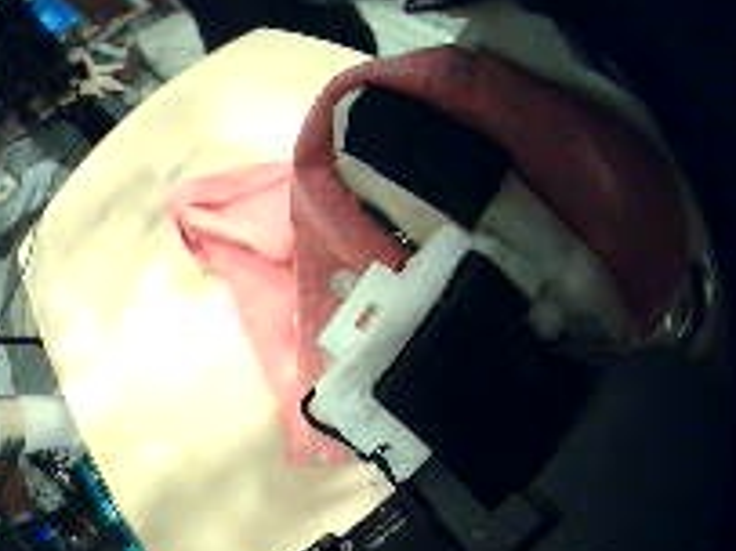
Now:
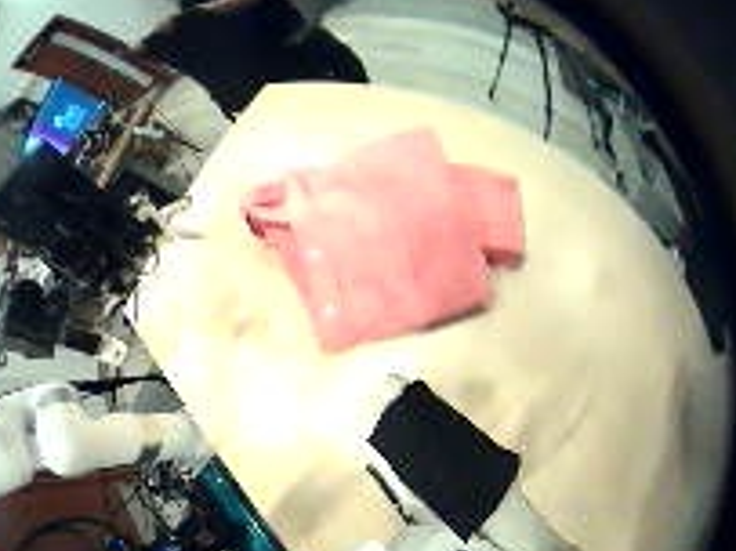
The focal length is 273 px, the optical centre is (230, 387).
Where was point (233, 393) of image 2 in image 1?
[111, 388]
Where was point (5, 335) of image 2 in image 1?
moved
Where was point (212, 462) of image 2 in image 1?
[86, 455]
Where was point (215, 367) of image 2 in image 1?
[95, 351]
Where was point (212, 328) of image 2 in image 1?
[99, 299]
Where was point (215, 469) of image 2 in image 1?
[90, 464]
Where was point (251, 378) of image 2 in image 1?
[134, 376]
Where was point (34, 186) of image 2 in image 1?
moved
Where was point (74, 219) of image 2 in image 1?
moved
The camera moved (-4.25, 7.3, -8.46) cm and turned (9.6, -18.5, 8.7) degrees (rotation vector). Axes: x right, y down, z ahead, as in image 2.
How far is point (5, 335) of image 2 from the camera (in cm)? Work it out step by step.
Match in image 1: it moved, so can't triangulate
Estimated depth ≈ 21.9 cm
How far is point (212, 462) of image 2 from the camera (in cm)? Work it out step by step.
Match in image 1: (86, 455)
Lens distortion: too large to triangulate
Estimated depth ≈ 56.7 cm
